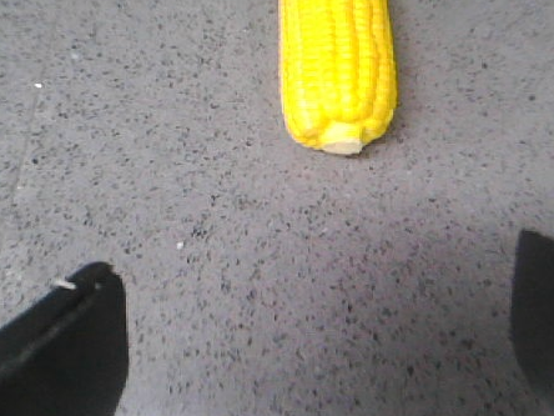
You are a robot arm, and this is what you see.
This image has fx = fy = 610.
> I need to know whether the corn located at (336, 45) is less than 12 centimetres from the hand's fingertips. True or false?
false
